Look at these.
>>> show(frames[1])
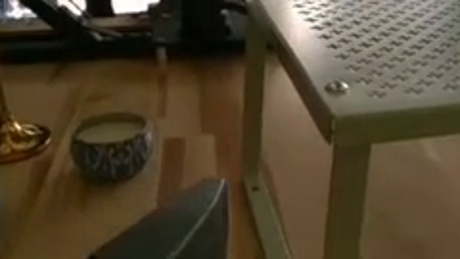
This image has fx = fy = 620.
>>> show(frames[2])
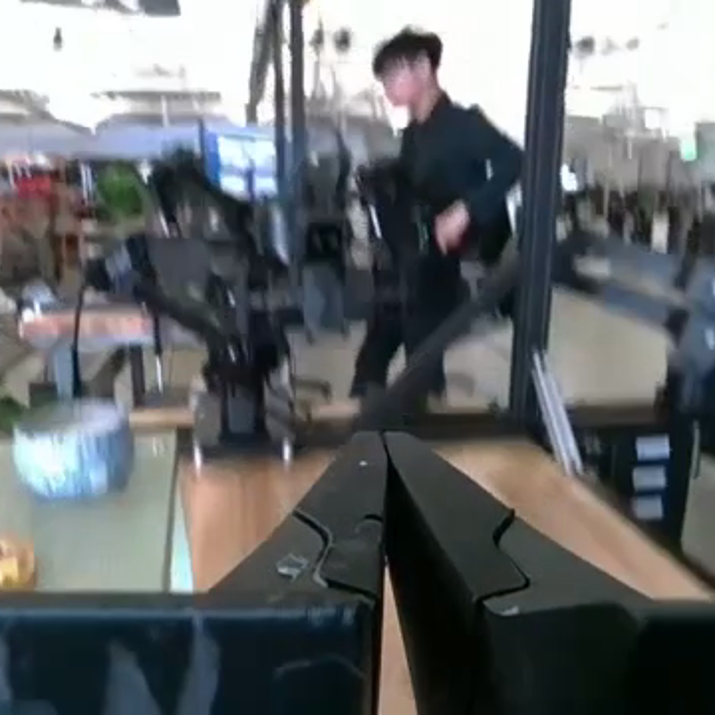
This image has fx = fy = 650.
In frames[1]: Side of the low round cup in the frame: left.
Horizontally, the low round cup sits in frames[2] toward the left.
